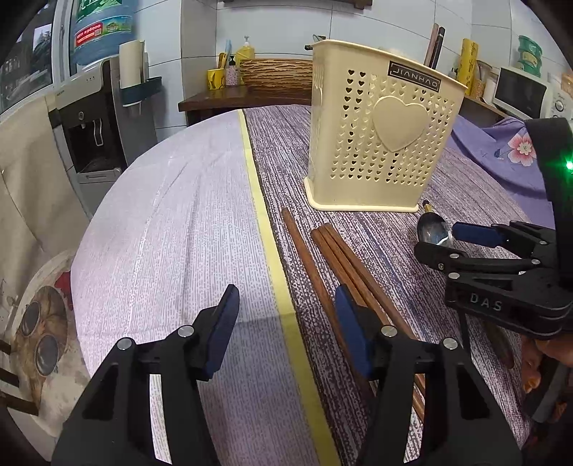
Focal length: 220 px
1. Answer this for the image: the wicker basket at [276, 74] closer to the camera than the surface at [260, 120]?
Nope
2. I'd like to know which is nearer the camera: the surface at [173, 138] or the surface at [120, 158]. Answer in a sentence.
Depth-wise, of the surface at [173, 138] and the surface at [120, 158], the nearer is the surface at [173, 138].
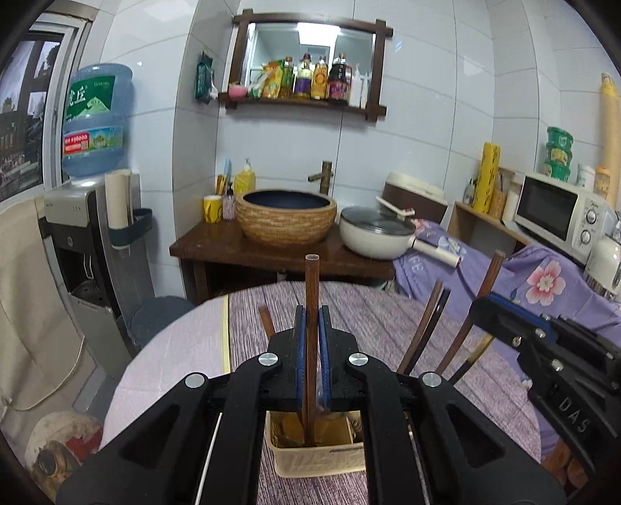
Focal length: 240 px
3. Answer this for the image: the woven basin at [285, 218] closer to the camera than the surface at [246, 139]?
Yep
4. I'd like to know which is nearer the camera: the brown chopstick at [311, 295] or the dark wooden stand at [272, 249]. Answer in a sentence.
Depth-wise, of the brown chopstick at [311, 295] and the dark wooden stand at [272, 249], the nearer is the brown chopstick.
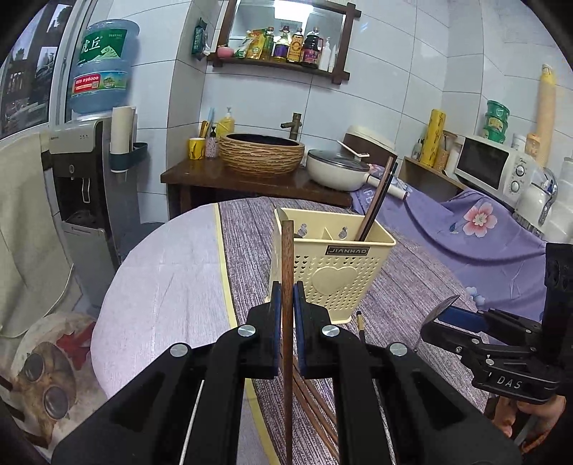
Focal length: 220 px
5. Answer this for the image: the surface at [386, 146] closer to the camera than the table at [161, 286]?
Nope
6. I'd like to know which is nearer the camera: the holder at [332, 271] or the surface at [182, 202]. Answer in a sentence.
Depth-wise, of the holder at [332, 271] and the surface at [182, 202], the nearer is the holder at [332, 271].
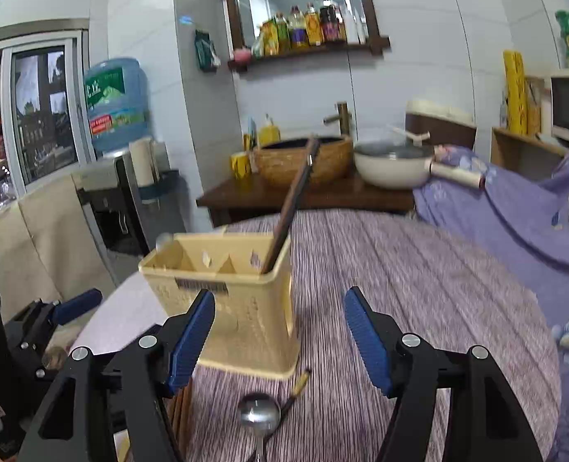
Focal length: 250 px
7. Answer this for the image: the metal spoon at [258, 413] closer to the camera than the surface at [330, 360]?
Yep
8. I'd like to know which is nearer the camera: the surface at [398, 345] or the surface at [101, 329]. Answer in a sentence.
Depth-wise, of the surface at [398, 345] and the surface at [101, 329], the nearer is the surface at [398, 345].
